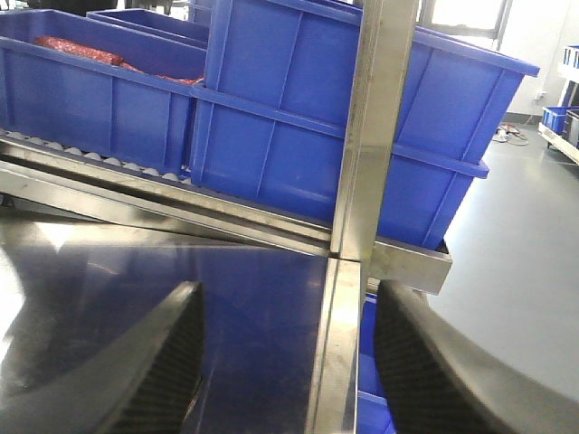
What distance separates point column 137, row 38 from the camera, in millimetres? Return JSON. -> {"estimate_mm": 1036}
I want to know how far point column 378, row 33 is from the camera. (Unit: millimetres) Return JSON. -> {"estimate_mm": 543}
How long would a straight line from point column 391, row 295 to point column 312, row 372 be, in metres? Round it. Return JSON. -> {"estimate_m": 0.41}
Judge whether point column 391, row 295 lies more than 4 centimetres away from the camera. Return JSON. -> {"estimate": true}
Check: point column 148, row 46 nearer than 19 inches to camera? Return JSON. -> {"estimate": false}
